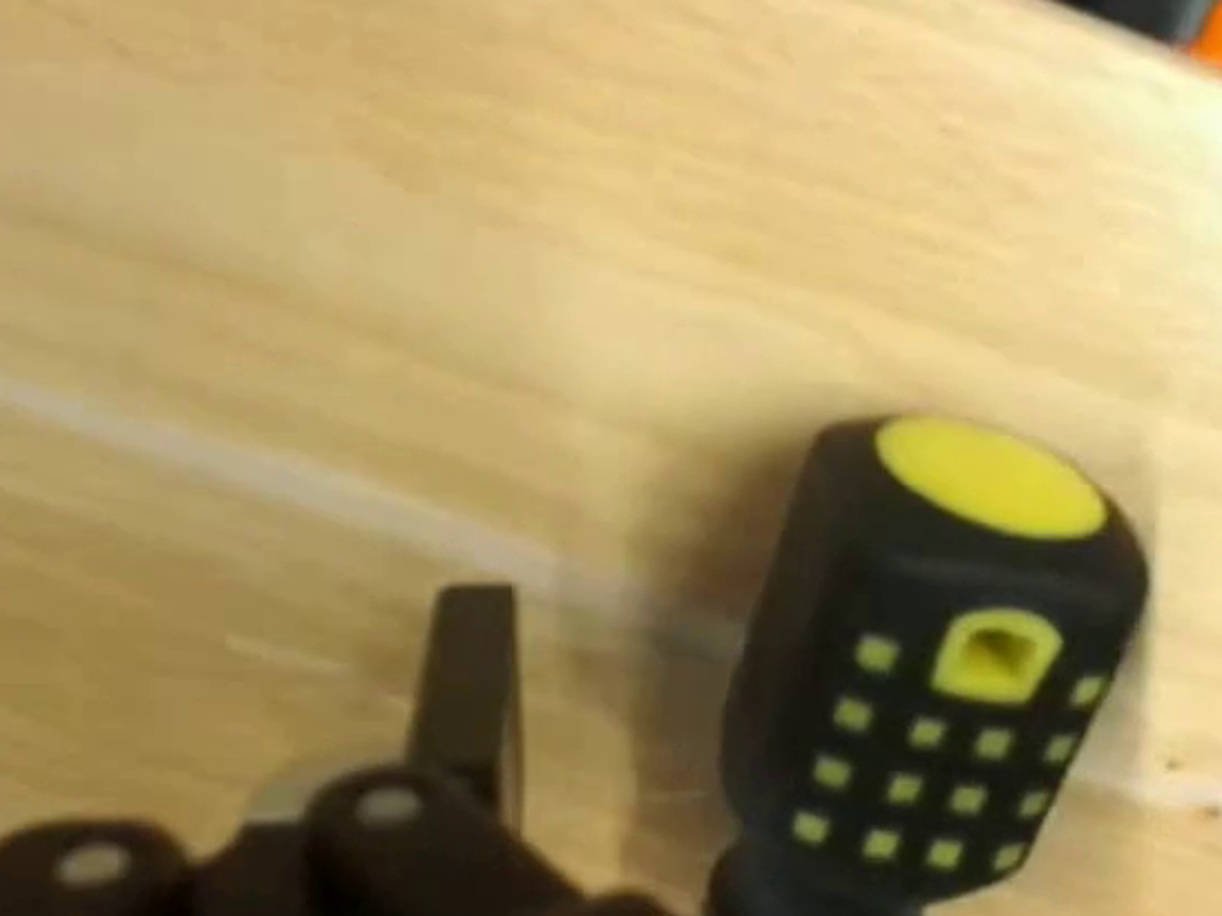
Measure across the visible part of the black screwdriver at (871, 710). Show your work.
Physical size ≈ 3.4 cm
Edges: (737, 667), (1069, 774)
Size in pixels = √((1069 - 737)² + (774 - 667)²) = 349 px
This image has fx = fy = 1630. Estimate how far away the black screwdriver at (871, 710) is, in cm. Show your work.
Distance = focal length · physical size / size in pixels = 1630 · 3.4 / 349 = 15.9 cm
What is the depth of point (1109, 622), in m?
0.149
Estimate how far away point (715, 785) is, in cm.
18.6
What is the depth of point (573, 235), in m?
0.160
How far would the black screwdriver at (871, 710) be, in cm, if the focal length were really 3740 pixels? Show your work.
Distance = focal length · physical size / size in pixels = 3740 · 3.4 / 349 = 36.4 cm
